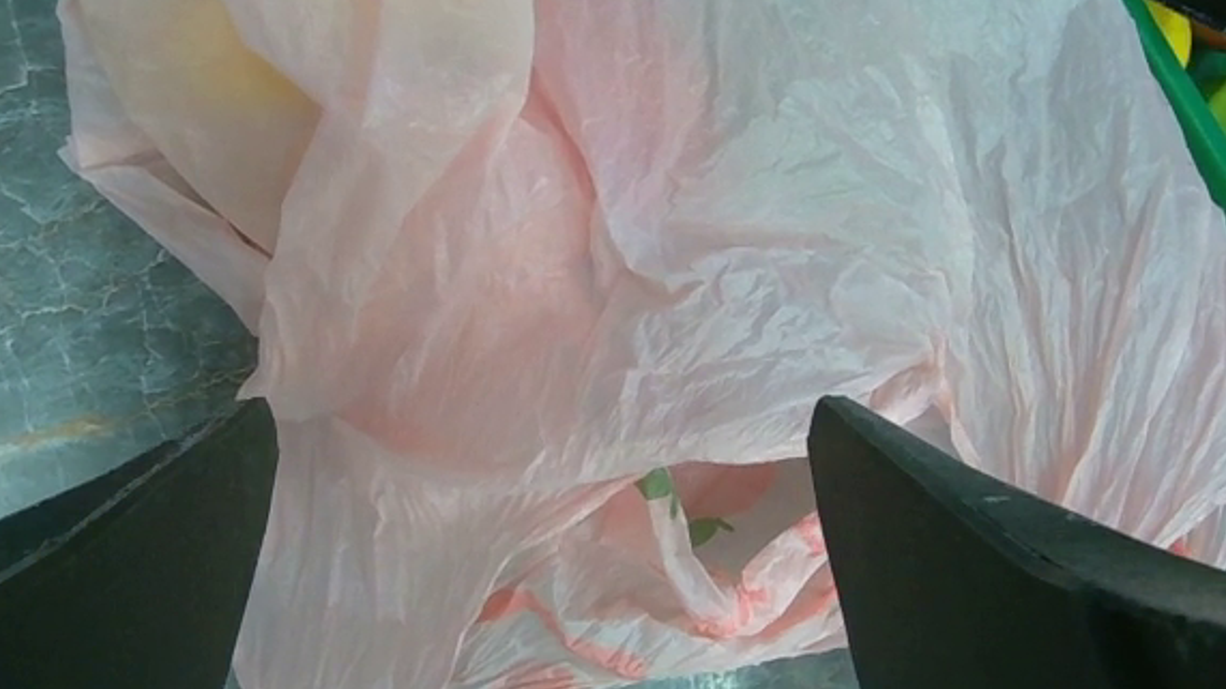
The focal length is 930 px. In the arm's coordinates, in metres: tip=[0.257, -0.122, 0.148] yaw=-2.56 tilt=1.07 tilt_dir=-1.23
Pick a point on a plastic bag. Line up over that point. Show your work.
Plastic bag: pixel (630, 114)
Going straight down, the gripper lands at: (417, 426)
Gap right in the picture ≈ 0.035 m
Gap up in the picture ≈ 0.067 m
Picture right, in the arm's axes = (cos(yaw), sin(yaw)) = (cos(-2.56), sin(-2.56)) = (-0.836, -0.549)
Picture up, in the arm's axes = (-sin(yaw), cos(yaw)) = (0.549, -0.836)
Move = gap right · picture right + gap up · picture up = 0.035 · (-0.836, -0.549) + 0.067 · (0.549, -0.836) = (0.008, -0.075) m
Target = tip + move = (0.257, -0.122) + (0.008, -0.075) = (0.265, -0.197) m
Length of the move = √(0.008² + (-0.075)²) = 0.075 m
Lined up before the move (within 0.02 m)? 0.075 ≥ 0.02, so no
